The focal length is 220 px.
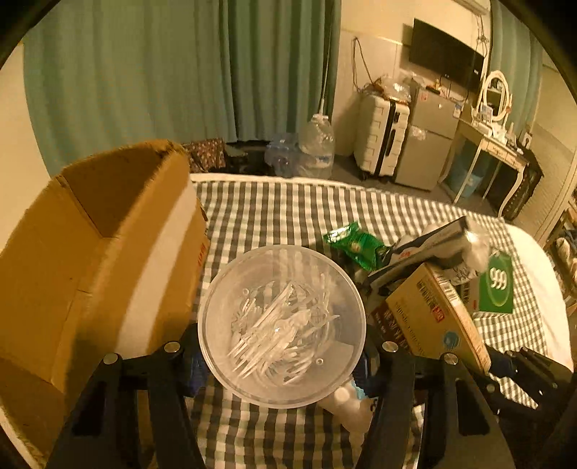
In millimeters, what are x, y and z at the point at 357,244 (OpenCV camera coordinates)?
(100, -6, 271)

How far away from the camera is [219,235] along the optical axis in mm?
294

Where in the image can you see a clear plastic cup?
(282,325)

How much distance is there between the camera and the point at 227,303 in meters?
0.090

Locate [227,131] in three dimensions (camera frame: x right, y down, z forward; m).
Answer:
(-0.461, -1.035, 1.728)

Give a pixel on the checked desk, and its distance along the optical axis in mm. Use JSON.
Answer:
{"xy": [274, 213], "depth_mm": 313}

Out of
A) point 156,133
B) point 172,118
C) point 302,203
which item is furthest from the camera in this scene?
point 172,118

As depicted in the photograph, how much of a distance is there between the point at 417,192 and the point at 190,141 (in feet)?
5.818

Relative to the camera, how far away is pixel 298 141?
4.513ft

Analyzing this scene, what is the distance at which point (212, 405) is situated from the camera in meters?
0.162

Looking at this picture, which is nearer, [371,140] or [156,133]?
[156,133]

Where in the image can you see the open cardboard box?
[101,253]

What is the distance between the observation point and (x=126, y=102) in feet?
1.939

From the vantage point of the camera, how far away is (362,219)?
0.313 m

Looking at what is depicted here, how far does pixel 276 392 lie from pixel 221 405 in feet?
0.442

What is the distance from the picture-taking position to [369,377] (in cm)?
6.7

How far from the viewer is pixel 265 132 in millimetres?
1799

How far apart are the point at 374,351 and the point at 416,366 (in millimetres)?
20

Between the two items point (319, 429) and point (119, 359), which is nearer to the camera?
point (119, 359)

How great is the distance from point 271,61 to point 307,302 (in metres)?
1.927
